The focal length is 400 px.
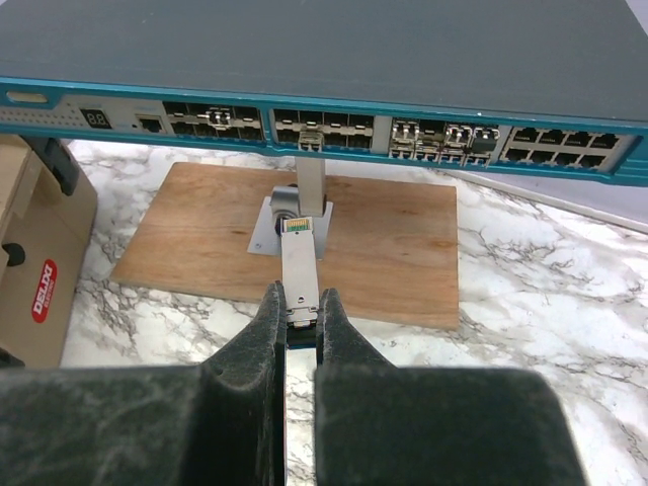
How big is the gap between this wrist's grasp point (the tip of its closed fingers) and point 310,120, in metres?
0.122

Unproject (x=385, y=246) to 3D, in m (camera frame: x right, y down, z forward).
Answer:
(0.076, 0.001, 0.520)

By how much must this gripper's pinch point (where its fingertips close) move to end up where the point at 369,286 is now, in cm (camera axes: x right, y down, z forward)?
(5.7, 3.0, 33.9)

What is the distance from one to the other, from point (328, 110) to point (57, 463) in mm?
209

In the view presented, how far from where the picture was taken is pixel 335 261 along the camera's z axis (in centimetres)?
51.0

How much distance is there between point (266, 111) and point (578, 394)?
0.423m

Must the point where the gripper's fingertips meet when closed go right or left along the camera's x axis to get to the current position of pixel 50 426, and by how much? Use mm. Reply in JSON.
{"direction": "left", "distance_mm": 16}

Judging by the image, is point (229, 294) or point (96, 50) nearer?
point (96, 50)

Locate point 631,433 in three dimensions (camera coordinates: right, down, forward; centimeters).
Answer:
(30.2, 18.7, 39.0)

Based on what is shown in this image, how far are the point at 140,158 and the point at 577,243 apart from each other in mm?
680

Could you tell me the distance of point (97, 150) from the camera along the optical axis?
2.237 ft

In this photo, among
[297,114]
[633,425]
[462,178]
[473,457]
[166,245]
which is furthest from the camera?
[462,178]

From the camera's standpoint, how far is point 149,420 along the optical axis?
0.111ft

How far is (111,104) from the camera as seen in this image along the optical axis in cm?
23.7

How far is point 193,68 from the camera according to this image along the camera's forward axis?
233 millimetres

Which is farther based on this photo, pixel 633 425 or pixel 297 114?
pixel 633 425

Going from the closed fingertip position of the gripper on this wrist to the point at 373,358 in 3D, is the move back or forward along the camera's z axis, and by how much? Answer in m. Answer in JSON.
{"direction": "back", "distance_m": 0.066}

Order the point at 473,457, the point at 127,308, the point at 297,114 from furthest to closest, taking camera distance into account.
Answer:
the point at 127,308 → the point at 297,114 → the point at 473,457

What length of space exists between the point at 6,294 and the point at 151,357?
157 millimetres

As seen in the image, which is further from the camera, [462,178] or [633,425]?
[462,178]

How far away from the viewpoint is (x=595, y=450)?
0.380 meters

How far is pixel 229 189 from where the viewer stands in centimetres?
59.5

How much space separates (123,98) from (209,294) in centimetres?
30.3

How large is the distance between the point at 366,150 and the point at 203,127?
102mm

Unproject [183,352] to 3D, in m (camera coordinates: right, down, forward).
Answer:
(-0.168, 0.125, 0.462)

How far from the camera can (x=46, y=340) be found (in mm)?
434

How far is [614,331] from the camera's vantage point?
451mm
